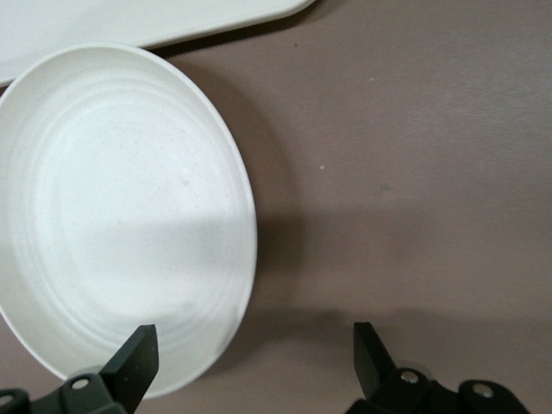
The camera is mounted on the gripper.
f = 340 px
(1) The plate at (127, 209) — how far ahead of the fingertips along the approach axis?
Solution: About 4.9 cm.
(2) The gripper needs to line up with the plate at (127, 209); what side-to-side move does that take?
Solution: 8.2 cm to the left.
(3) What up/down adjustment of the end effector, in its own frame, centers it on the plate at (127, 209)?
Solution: 5.4 cm up.
